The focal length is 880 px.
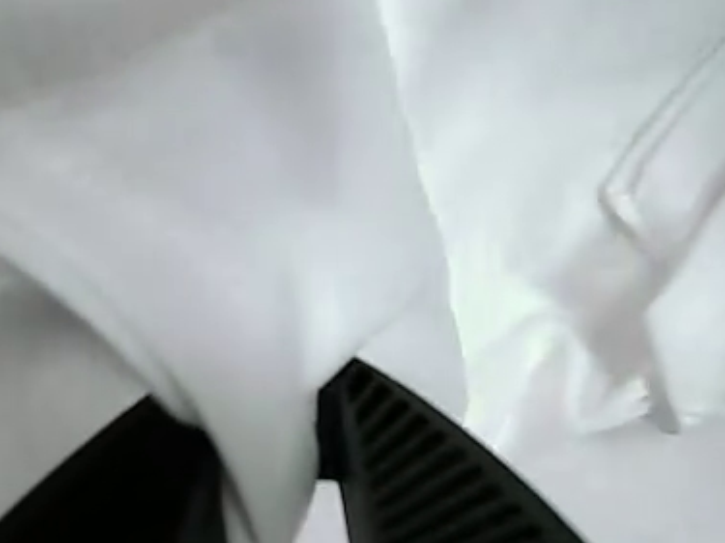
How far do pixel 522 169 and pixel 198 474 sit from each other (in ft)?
0.42

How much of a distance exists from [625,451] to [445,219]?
86mm

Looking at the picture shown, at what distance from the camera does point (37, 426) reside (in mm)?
238

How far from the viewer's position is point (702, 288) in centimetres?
21.7

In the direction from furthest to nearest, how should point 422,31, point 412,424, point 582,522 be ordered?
1. point 582,522
2. point 422,31
3. point 412,424

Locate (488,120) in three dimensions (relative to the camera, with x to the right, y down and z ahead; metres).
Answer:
(0.029, -0.034, 0.201)

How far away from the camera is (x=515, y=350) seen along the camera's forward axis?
0.737ft

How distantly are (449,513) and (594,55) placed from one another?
0.13 m

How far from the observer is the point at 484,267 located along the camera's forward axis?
0.710 feet

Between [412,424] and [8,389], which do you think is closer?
[412,424]

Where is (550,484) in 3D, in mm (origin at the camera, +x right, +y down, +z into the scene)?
(51, 58, 247)

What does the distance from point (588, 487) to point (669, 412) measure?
0.112 ft

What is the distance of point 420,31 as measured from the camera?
0.19m

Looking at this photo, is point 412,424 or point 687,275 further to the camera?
point 687,275

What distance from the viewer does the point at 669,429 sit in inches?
9.35

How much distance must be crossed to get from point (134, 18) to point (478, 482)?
0.14m

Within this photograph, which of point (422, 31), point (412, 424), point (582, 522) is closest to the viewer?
point (412, 424)

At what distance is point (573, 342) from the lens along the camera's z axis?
0.23m

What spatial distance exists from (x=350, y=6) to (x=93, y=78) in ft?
0.20

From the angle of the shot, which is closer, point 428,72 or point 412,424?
point 412,424

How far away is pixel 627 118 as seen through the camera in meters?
0.20

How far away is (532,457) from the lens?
0.777ft

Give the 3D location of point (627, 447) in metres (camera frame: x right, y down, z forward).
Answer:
(0.070, 0.047, 0.242)
